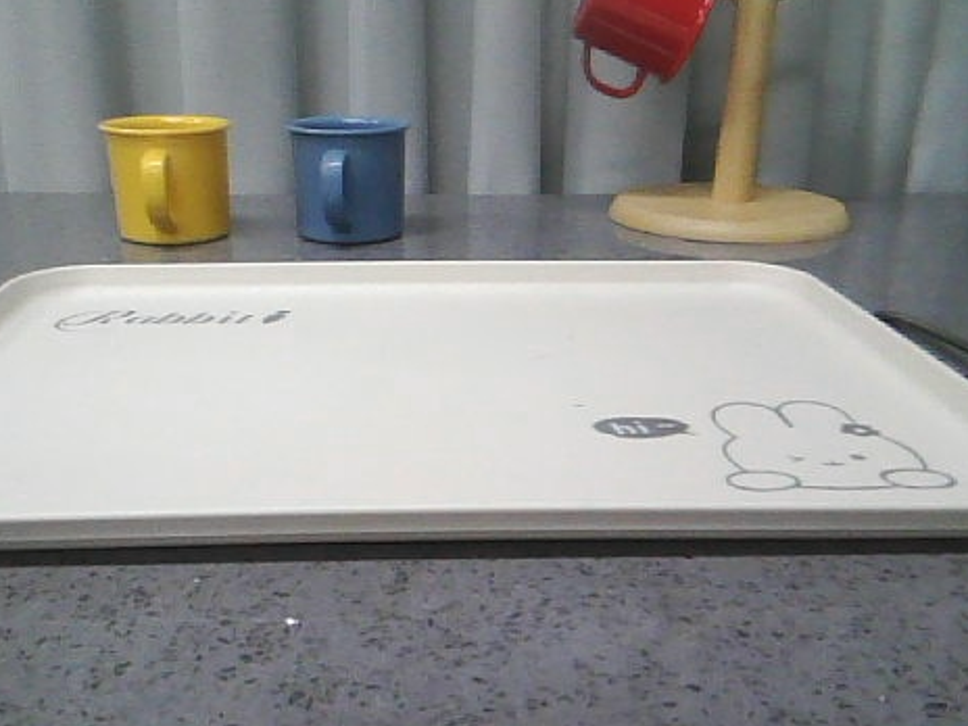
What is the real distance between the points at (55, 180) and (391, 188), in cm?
30.7
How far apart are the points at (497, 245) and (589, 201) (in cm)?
7.8
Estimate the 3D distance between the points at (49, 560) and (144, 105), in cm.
64.5
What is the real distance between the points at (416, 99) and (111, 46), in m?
0.24
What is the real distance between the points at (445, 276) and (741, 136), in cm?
26.8
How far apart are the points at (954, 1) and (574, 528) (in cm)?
66.3
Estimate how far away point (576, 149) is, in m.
0.79
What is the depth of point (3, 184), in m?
0.83
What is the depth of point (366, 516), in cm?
26.7
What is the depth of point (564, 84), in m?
0.80
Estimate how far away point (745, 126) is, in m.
0.65
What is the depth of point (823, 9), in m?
0.77
